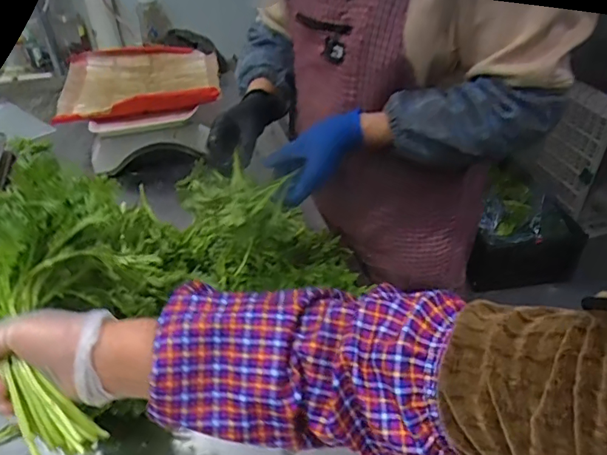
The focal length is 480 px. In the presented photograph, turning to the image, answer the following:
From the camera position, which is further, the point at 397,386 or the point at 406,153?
the point at 406,153

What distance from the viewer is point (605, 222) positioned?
95.00 inches

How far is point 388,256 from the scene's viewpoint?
80.6 cm

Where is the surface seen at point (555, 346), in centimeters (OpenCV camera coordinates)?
(12.3, 5.8, 23.6)

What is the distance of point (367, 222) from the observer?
0.780 metres

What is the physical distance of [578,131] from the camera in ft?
6.945

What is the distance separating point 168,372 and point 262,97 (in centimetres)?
50.6

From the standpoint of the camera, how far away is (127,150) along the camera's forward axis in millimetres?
1014

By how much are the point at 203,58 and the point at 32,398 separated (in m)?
1.045

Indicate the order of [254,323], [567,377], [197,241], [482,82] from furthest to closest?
[197,241] → [482,82] → [254,323] → [567,377]

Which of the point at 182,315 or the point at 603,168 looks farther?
the point at 603,168

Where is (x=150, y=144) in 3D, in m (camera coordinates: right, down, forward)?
(-0.322, -0.175, 1.023)

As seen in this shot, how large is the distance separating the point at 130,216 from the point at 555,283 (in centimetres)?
208.2

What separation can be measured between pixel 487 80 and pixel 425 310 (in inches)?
14.54

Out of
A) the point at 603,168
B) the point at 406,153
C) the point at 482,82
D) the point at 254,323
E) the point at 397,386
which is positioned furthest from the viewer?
the point at 603,168

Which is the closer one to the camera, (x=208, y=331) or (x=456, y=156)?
(x=208, y=331)

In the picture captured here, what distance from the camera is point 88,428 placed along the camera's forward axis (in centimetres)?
36.8

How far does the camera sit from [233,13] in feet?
4.458

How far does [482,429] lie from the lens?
0.257 meters

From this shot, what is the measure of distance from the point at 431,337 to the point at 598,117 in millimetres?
2172

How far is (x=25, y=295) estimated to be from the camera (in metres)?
0.395

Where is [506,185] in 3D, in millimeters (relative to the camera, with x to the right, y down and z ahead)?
(957, -199, 2282)

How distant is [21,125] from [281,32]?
0.865 m
